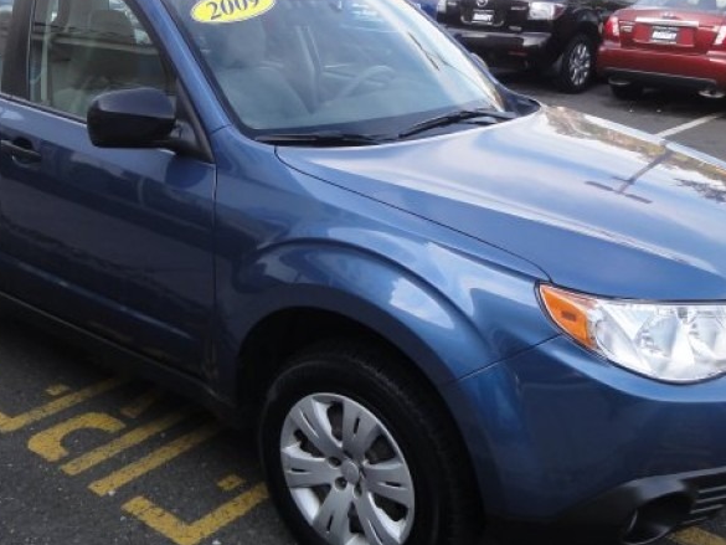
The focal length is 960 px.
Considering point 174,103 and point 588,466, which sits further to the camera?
point 174,103

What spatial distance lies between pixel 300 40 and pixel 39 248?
4.07 ft

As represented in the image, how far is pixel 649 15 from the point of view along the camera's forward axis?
33.8 ft

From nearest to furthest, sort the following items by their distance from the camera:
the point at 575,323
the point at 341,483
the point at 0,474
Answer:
the point at 575,323 → the point at 341,483 → the point at 0,474

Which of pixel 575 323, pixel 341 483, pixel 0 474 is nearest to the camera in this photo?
pixel 575 323

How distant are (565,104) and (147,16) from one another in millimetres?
8563

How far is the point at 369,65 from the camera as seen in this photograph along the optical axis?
357 cm

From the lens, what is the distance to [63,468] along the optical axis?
11.5ft

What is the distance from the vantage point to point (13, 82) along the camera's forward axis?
364 centimetres

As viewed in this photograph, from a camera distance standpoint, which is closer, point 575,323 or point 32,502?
point 575,323

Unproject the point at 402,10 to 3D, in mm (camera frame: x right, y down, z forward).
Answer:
(171, -1126, 4062)

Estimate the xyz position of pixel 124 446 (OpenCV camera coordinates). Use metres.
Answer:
(-0.90, 0.65, 3.66)

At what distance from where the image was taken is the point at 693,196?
3.01 meters

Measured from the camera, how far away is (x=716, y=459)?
2.42m

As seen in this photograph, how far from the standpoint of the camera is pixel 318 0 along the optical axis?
144 inches

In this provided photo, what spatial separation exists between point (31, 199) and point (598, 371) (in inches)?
86.6

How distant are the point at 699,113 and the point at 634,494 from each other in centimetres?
916

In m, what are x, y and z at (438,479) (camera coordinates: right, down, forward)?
(0.20, 0.54, 2.54)

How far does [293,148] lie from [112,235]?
740 mm

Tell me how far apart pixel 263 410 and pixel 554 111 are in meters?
1.85

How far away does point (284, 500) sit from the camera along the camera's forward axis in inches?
118

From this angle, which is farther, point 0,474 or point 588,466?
point 0,474

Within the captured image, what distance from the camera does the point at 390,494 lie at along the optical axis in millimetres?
2687
